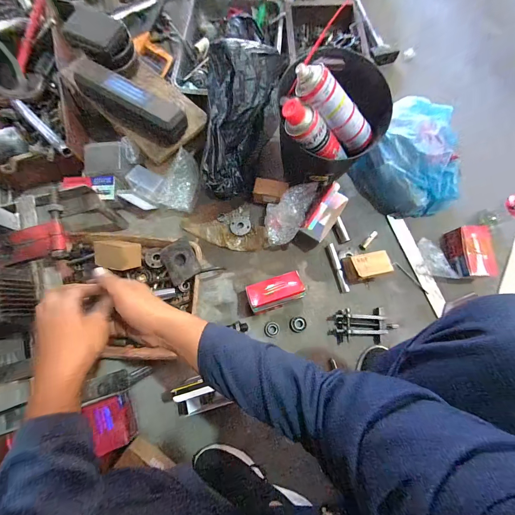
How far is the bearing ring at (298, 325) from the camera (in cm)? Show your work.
Opposite edges: (289, 324), (307, 324)
Physical span ≈ 4.4 cm
Span in the image = 307 - 289 = 18 px
Focal length ≈ 260 px
Depth = focal length * physical span / span in the image = 260 * 4.4 / 18 = 63.6 cm
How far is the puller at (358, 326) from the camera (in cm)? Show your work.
Opposite edges: (329, 329), (398, 327)
Physical span ≈ 17.0 cm
Span in the image = sqrt((398 - 329)^2 + (329 - 327)^2) = 69 px
Depth = focal length * physical span / span in the image = 260 * 17.0 / 69 = 64.1 cm
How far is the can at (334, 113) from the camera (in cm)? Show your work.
Opposite edges: (298, 64), (363, 149)
Physical span ≈ 21.6 cm
Span in the image = sqrt((363 - 298)^2 + (149 - 64)^2) = 107 px
Depth = focal length * physical span / span in the image = 260 * 21.6 / 107 = 52.5 cm
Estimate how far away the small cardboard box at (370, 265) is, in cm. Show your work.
Opposite edges: (343, 271), (392, 262)
Physical span ≈ 12.3 cm
Span in the image = sqrt((392 - 343)^2 + (271 - 262)^2) = 50 px
Depth = focal length * physical span / span in the image = 260 * 12.3 / 50 = 64.0 cm
